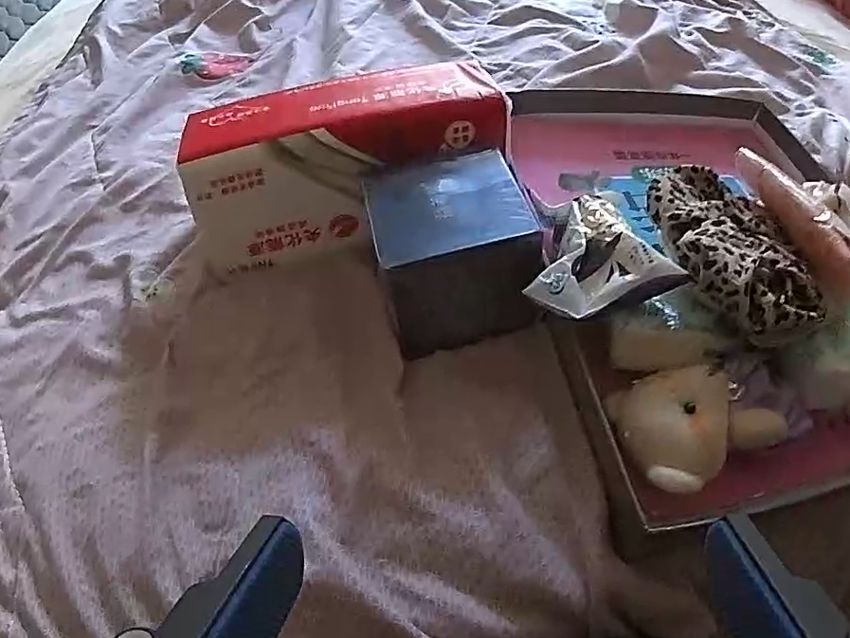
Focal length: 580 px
In this photo, the way the tissue box at [458, 237] must go, left or right, to reach the leopard-print cloth at [748, 271] is right.
Which way the tissue box at [458, 237] moves to reach the pale plush toy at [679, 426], left or right in the image: right.
The horizontal direction the tissue box at [458, 237] must move in the image to reach the crinkled packet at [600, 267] is right.
